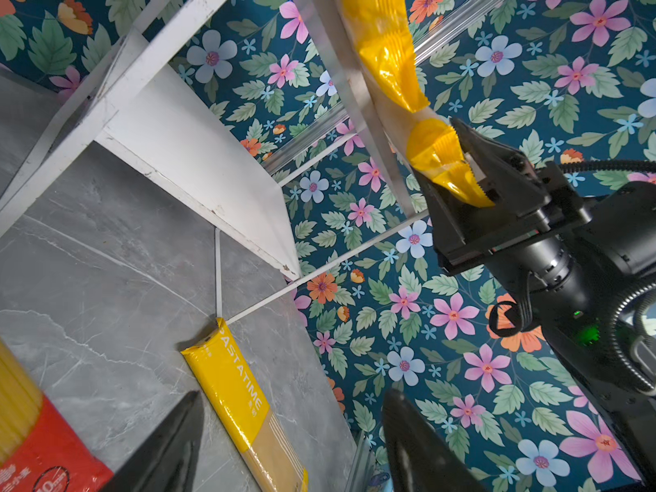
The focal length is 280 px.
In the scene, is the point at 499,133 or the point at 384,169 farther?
the point at 499,133

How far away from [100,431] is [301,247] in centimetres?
61.0

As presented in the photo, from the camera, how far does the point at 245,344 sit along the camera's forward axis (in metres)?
0.468

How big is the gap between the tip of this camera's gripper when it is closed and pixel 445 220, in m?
0.195

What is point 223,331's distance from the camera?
1.296 feet

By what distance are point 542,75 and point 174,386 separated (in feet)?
2.917

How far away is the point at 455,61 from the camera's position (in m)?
0.709

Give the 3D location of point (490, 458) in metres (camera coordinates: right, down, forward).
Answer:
(0.357, 0.442, 0.652)

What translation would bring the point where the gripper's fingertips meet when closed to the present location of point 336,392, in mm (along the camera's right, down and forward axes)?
(31, 329, 669)

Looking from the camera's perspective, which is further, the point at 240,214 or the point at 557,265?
the point at 240,214

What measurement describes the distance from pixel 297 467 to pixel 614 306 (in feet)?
1.380

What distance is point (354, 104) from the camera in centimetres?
23.2

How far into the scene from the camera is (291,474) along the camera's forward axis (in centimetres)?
39.3

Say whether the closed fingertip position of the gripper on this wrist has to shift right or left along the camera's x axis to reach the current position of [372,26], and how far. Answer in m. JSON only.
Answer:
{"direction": "right", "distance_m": 0.034}

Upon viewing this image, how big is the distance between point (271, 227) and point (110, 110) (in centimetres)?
22.8

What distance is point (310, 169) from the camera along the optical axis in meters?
0.803

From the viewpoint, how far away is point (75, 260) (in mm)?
271

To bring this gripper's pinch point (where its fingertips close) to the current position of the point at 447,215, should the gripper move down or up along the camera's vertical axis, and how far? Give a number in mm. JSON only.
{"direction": "up", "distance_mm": 75}

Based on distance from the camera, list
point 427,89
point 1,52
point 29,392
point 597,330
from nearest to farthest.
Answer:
point 29,392 → point 597,330 → point 1,52 → point 427,89

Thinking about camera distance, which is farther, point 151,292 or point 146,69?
point 151,292

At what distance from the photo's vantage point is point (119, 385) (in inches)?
10.15

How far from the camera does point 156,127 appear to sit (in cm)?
24.0

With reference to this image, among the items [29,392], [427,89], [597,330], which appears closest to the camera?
[29,392]

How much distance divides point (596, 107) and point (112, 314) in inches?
36.08

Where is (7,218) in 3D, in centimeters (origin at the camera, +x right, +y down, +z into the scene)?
(-26.8, -2.2, 19.8)

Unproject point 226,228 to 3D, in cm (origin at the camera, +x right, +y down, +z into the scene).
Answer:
(-10.9, -1.7, 28.0)

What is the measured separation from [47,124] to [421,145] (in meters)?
0.443
